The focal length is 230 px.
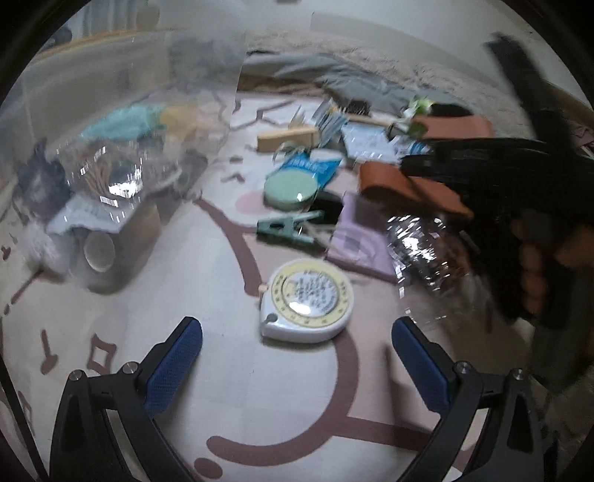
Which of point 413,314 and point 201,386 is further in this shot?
point 413,314

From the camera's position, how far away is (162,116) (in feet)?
0.726

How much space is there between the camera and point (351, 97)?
57.5cm

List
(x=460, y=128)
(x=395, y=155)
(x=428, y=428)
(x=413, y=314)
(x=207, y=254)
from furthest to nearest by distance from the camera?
(x=395, y=155) → (x=460, y=128) → (x=207, y=254) → (x=413, y=314) → (x=428, y=428)

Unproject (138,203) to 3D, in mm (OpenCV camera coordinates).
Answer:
(-112, -37, 134)

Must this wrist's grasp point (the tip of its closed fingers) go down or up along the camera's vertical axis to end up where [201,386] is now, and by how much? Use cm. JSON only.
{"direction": "down", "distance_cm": 3.1}

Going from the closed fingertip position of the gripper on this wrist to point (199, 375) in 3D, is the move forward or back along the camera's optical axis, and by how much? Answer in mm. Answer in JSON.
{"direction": "back", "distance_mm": 33}

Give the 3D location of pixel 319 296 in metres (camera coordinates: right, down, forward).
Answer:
(0.014, 0.023, 0.124)

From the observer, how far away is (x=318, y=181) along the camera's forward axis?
21.6 centimetres

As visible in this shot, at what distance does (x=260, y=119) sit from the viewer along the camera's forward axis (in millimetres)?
361

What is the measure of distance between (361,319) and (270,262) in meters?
0.070

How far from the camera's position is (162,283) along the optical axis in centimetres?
13.5

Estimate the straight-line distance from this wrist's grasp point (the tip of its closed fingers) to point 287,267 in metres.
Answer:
0.028

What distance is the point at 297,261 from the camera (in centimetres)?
14.1

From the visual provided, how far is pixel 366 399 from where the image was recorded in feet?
0.316

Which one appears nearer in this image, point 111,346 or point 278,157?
point 111,346

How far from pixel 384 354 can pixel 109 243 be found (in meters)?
0.188

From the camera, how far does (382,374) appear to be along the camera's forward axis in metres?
0.106

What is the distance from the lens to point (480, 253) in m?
0.151

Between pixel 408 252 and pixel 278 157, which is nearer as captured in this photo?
pixel 408 252

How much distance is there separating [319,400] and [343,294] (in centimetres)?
6.0

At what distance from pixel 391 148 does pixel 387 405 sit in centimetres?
28.6

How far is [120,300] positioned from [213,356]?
81 mm

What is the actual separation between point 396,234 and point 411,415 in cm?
13.3

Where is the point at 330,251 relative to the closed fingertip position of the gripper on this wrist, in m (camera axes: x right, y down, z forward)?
(0.025, -0.037, 0.026)

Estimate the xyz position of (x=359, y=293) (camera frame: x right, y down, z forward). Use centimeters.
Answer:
(4.1, 2.5, 14.1)

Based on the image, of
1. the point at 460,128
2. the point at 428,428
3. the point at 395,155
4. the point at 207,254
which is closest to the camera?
the point at 428,428
